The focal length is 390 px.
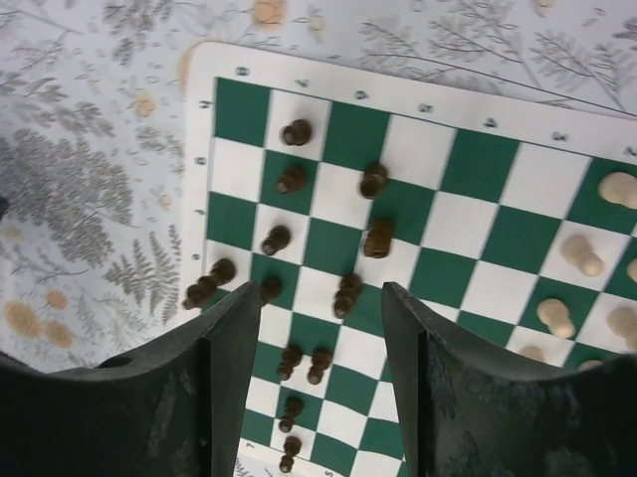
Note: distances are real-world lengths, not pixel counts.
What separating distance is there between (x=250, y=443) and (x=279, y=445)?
2.8cm

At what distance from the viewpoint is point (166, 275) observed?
30.7cm

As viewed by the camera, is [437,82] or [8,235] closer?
[437,82]

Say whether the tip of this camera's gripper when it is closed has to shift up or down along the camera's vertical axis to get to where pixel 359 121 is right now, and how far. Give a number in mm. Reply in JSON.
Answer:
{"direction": "up", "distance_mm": 91}

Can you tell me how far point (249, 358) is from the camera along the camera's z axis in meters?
0.13

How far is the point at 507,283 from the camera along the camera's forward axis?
245 mm

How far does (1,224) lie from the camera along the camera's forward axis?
1.079ft

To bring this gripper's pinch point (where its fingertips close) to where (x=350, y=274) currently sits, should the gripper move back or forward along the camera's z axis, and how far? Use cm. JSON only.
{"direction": "forward", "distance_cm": 11.6}

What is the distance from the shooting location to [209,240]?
0.935ft

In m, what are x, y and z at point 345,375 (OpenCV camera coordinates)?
(0.018, 0.102, 0.299)

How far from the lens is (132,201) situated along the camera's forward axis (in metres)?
0.29

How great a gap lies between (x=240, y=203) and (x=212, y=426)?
0.637ft

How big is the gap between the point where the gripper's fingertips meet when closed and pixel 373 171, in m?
0.11

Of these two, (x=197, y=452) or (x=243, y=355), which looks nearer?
(x=197, y=452)

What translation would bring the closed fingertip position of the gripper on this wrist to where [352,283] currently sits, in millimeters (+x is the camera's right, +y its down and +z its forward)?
(22, 8, 108)

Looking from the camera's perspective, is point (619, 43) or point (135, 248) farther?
point (135, 248)

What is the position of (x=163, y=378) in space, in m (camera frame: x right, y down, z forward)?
(-0.027, 0.023, 0.065)

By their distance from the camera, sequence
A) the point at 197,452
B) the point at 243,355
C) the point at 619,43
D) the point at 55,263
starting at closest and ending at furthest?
1. the point at 197,452
2. the point at 243,355
3. the point at 619,43
4. the point at 55,263

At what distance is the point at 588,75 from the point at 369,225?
14.1 cm

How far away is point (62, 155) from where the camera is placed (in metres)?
0.29

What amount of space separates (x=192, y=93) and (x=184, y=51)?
2.5cm

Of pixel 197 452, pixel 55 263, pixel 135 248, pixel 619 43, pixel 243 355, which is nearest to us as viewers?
pixel 197 452

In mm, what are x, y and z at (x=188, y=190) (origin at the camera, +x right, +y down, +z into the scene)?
(-94, -37, 274)

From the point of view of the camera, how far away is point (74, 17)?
251 millimetres

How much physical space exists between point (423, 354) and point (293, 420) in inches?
9.70

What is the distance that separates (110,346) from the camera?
13.79 inches

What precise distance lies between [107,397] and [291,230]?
22.0cm
